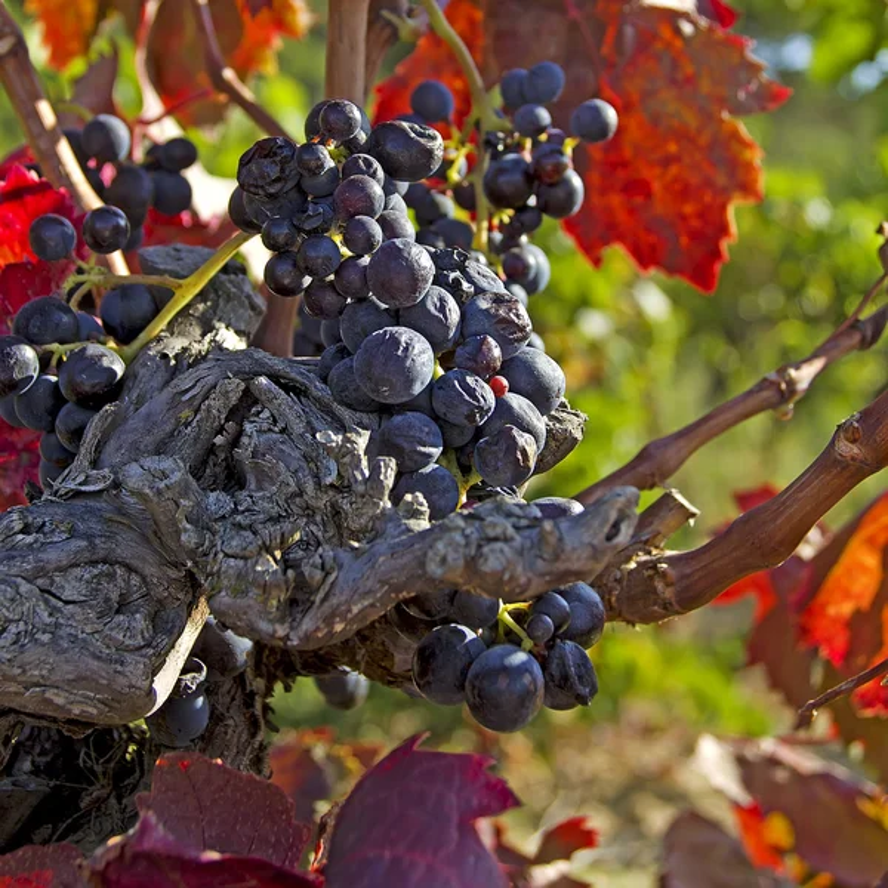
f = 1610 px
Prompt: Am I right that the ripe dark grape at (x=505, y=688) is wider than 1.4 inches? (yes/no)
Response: No.

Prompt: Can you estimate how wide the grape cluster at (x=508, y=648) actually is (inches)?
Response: Somewhere near 1.3 inches.

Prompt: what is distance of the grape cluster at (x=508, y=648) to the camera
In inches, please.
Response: That's 10.9 inches.

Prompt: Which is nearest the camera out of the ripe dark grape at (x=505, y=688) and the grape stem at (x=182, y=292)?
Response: The ripe dark grape, it seems.

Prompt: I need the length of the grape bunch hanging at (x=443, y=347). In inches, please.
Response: around 4.4 inches

